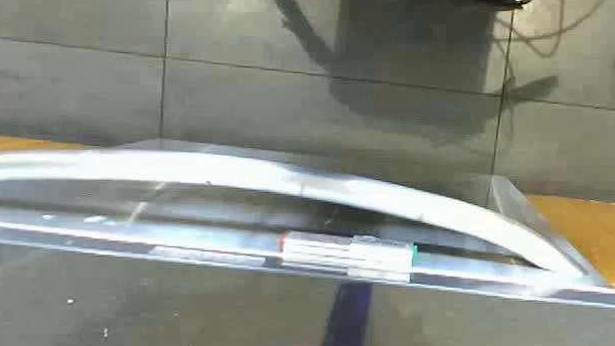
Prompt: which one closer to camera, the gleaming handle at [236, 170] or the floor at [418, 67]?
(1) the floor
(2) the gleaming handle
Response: 2

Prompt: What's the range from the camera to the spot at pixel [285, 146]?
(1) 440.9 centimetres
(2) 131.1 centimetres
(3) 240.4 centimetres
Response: 2

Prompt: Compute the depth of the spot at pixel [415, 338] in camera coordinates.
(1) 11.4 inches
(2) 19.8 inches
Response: 2

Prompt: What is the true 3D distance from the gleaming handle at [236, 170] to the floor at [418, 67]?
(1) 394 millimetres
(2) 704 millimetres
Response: 2

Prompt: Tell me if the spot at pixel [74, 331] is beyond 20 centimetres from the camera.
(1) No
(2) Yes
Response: 2

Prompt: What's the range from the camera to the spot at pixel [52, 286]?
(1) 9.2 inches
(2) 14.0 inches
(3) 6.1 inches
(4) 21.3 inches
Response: 4

